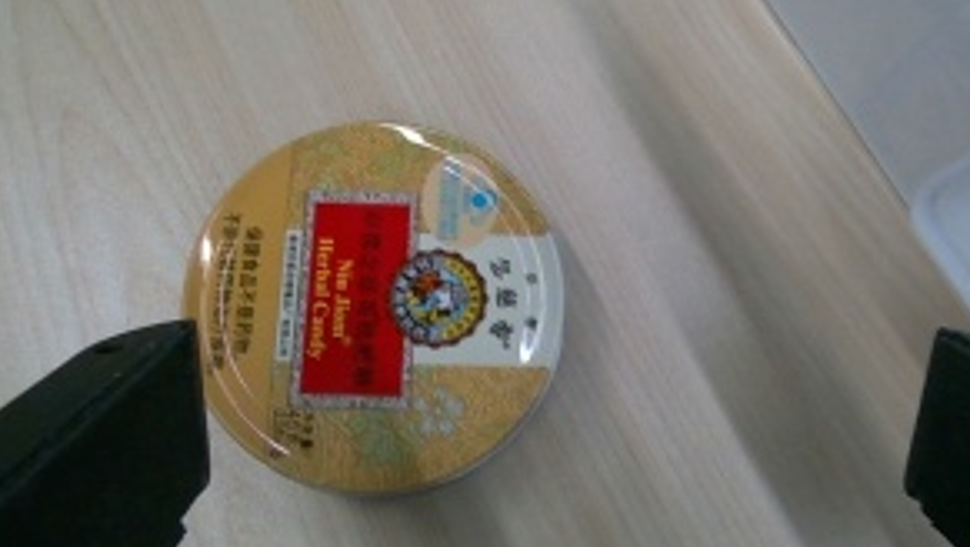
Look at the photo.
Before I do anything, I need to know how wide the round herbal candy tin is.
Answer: 68mm
